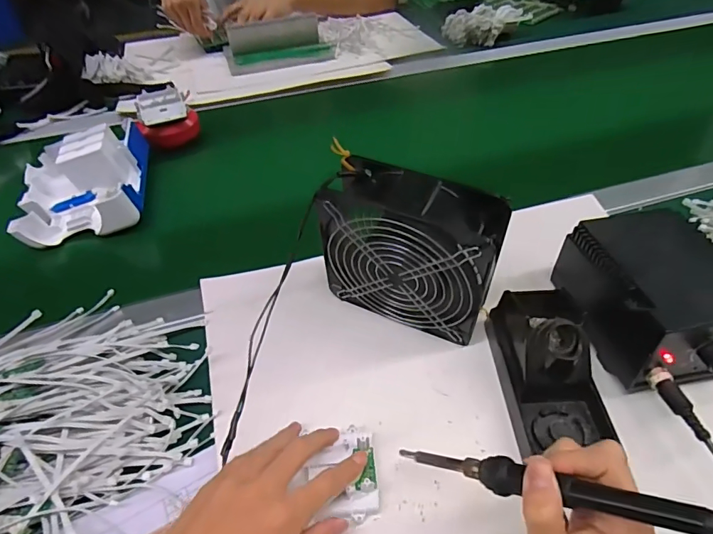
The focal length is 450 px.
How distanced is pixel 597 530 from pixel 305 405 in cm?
23.1

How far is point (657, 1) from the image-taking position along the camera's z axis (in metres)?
0.98

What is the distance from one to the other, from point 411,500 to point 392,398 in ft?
0.27

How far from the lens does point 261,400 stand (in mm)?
385

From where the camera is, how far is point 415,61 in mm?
833

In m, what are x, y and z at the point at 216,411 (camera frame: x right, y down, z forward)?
(-0.119, 0.123, 0.385)

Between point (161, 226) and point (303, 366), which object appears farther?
point (161, 226)

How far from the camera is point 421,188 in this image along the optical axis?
0.35 metres

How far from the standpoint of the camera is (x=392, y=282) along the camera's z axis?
401 millimetres

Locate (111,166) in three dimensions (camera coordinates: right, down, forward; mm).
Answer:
(-307, -126, 570)

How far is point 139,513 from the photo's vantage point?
33.9 cm

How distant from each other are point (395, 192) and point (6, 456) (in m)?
0.35

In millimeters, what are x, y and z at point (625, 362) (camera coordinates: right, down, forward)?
(229, 81, 381)

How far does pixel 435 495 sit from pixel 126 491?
235 millimetres

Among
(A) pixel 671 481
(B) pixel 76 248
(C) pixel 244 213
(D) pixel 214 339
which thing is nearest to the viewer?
(A) pixel 671 481

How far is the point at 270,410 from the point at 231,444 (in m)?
0.05

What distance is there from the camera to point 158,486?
35.1cm

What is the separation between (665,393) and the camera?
35.8 centimetres

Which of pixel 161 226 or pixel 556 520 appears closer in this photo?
pixel 556 520

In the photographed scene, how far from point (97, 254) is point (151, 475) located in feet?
1.03

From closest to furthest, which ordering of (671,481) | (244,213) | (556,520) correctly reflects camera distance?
(556,520) < (671,481) < (244,213)

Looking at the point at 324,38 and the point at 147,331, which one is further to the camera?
the point at 324,38

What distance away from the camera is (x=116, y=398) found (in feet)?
1.20
